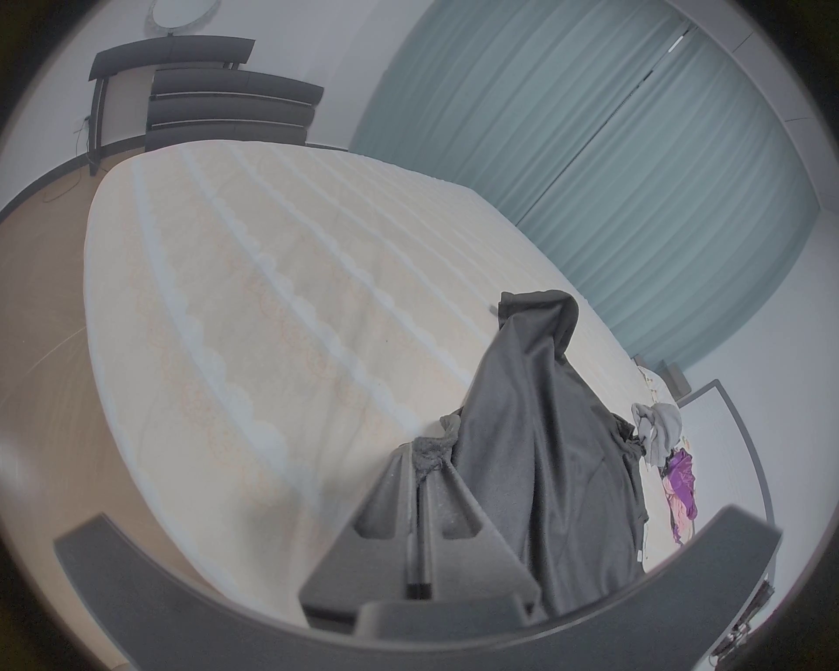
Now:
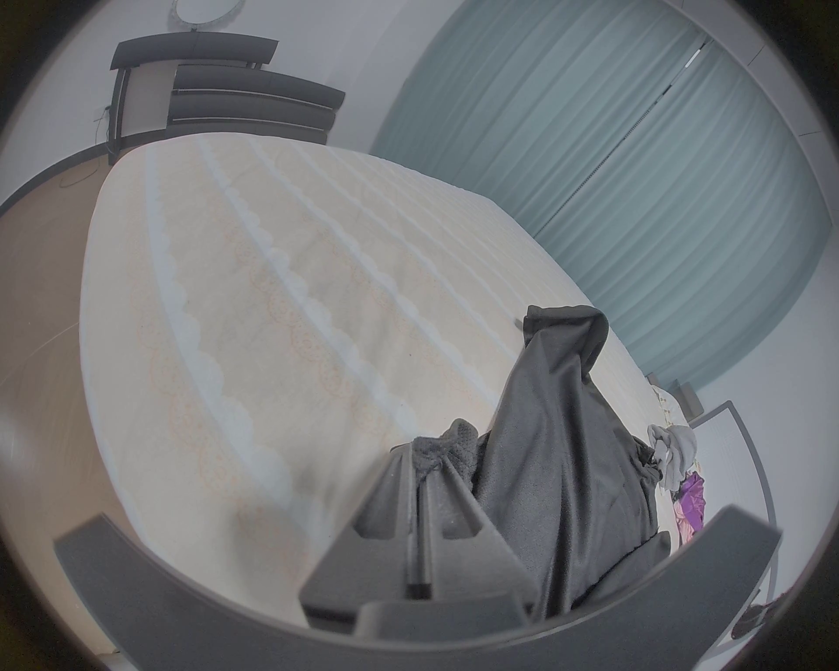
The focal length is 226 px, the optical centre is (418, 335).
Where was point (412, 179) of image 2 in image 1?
[391, 174]
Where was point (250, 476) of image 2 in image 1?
[252, 447]
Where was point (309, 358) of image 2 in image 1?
[297, 347]
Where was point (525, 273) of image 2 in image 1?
[503, 261]
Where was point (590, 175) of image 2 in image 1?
[571, 162]
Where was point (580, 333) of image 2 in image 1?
[551, 316]
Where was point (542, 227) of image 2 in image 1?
[524, 214]
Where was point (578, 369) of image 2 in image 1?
[551, 350]
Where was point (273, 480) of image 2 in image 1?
[272, 449]
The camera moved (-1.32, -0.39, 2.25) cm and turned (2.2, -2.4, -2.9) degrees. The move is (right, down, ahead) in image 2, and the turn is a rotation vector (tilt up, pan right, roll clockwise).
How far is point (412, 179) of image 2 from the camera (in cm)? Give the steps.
In image 1: (391, 174)
Lens distortion: too large to triangulate
Depth by eye ≈ 49.3 cm
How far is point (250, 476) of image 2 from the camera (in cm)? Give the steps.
In image 1: (252, 447)
Lens distortion: too large to triangulate
Depth by eye ≈ 7.7 cm
